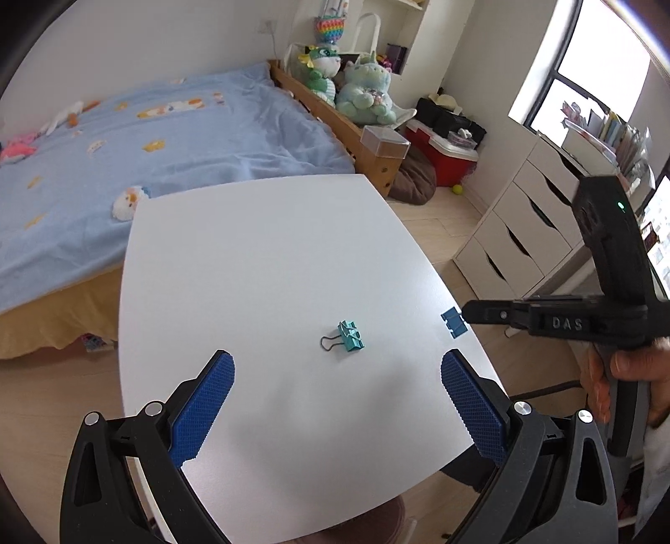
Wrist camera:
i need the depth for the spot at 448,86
126.7 centimetres
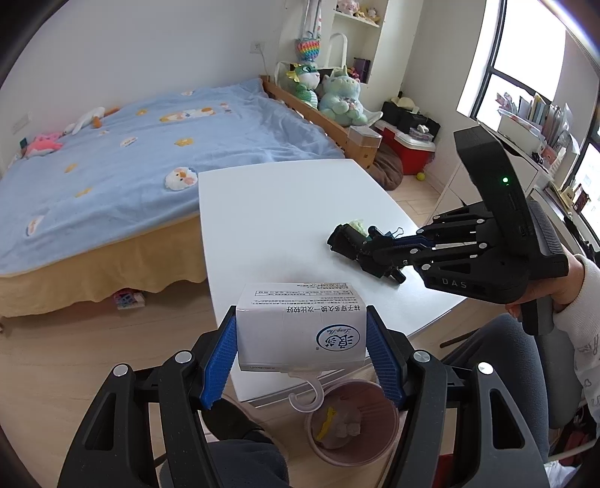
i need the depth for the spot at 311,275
27.9 centimetres
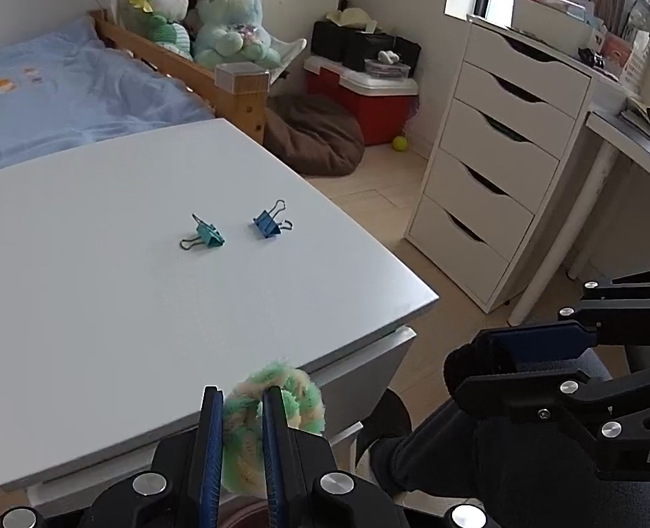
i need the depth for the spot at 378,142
177.7 centimetres
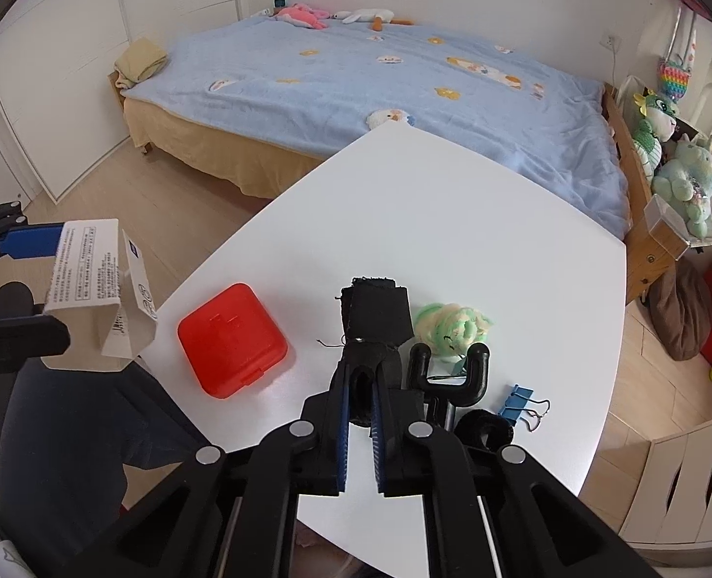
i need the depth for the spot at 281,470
6.1 centimetres
